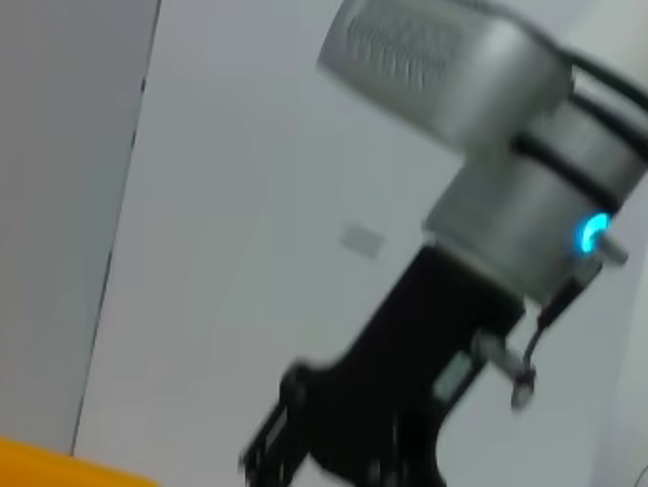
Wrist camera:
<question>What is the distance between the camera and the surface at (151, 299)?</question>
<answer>922 mm or so.</answer>
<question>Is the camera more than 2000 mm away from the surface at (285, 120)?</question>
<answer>no</answer>
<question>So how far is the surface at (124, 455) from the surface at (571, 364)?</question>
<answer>~358 mm</answer>
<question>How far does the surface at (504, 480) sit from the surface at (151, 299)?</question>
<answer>I'd say 309 mm.</answer>
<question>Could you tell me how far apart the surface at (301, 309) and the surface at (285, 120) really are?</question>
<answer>147 mm</answer>
